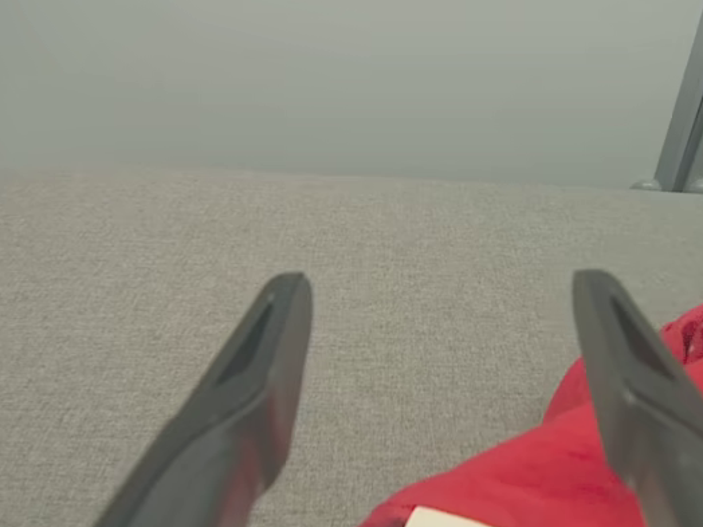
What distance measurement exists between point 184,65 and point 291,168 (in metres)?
0.16

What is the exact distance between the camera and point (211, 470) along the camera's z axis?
0.07 m

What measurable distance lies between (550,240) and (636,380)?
316mm

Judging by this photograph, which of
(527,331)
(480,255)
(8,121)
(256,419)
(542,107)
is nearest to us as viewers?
(256,419)

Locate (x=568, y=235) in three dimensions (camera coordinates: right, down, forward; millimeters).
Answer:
(131, -17, 388)

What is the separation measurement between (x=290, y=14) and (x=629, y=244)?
45.3cm

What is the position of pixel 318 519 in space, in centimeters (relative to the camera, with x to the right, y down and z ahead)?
(-1.1, 8.8, 23.2)

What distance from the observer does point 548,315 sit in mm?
317

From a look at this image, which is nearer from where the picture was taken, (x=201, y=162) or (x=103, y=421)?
(x=103, y=421)

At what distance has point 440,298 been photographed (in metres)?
0.33

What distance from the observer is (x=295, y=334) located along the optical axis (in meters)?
0.10

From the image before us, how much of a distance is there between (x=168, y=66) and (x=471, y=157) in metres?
0.34

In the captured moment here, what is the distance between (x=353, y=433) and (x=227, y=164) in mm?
569

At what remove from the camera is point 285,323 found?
0.09 m

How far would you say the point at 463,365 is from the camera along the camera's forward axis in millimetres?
289

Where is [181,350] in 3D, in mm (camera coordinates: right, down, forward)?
(-73, 38, 303)

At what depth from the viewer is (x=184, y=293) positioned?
0.34 m

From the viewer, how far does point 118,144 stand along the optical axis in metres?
0.78

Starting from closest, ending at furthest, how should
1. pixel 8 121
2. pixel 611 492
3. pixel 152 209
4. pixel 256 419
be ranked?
pixel 256 419 → pixel 611 492 → pixel 152 209 → pixel 8 121

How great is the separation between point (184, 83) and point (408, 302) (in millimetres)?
502

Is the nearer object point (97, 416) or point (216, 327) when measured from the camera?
point (97, 416)

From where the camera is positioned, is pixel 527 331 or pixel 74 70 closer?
pixel 527 331

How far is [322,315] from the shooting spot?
0.32 metres
